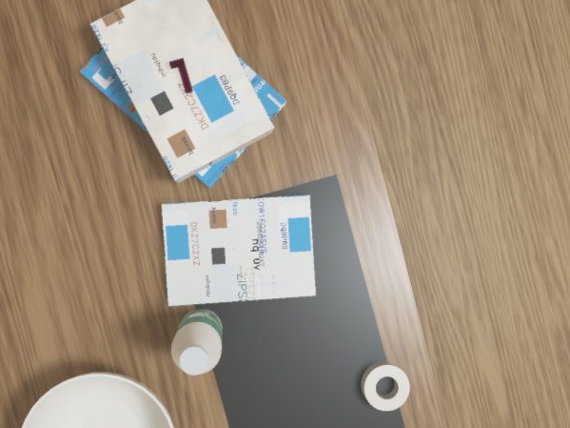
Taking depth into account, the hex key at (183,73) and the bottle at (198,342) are 12.9 in apart.
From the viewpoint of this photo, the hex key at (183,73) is 28.4 in away.
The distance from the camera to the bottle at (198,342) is 25.1 in.
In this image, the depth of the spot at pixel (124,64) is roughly 28.4 in.
